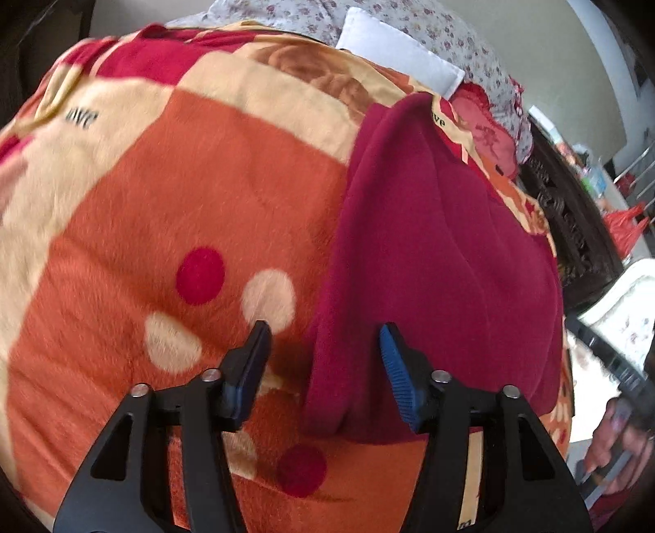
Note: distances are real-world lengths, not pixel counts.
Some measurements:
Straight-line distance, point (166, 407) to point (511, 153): 1058 millimeters.
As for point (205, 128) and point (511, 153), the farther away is point (511, 153).
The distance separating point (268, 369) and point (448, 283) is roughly 119 millimeters.
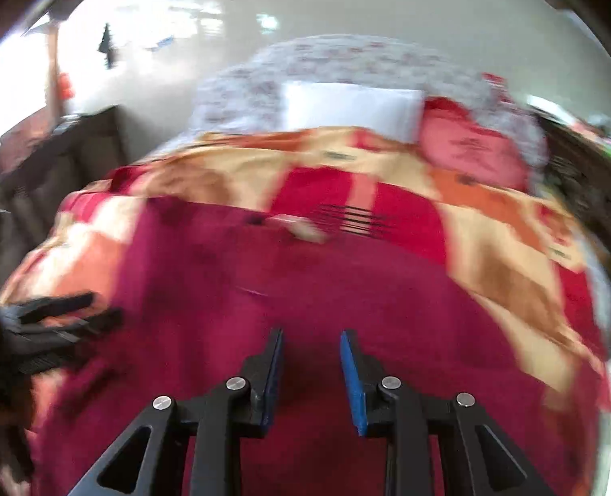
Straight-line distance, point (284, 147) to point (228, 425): 434 millimeters.
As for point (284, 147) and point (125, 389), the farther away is point (284, 147).
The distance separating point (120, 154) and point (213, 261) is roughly 1892 millimeters.
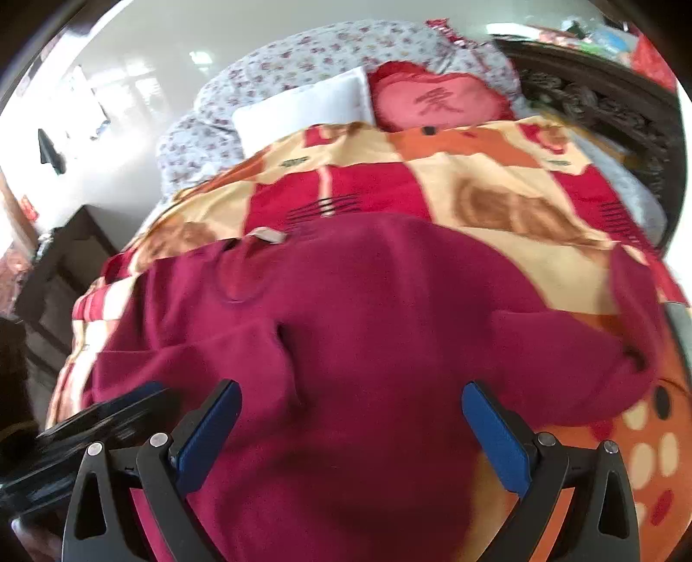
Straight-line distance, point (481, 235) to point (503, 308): 86 millimeters.
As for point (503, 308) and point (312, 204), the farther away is point (312, 204).
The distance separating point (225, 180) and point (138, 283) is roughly 260 millimeters.
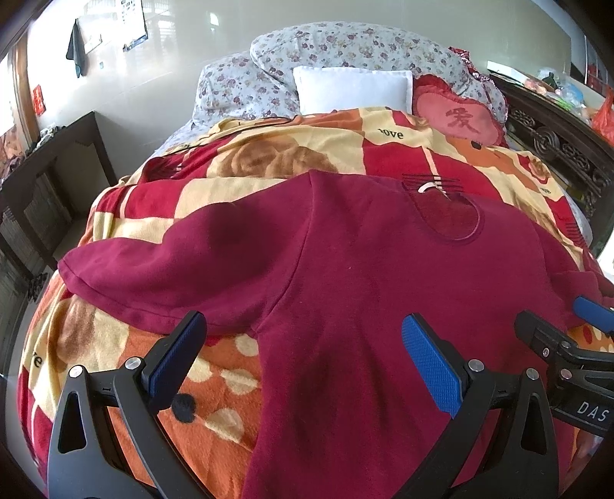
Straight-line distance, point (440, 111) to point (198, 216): 841 millimeters.
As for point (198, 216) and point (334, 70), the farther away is point (334, 70).
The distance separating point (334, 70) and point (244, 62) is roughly 338 millimeters.
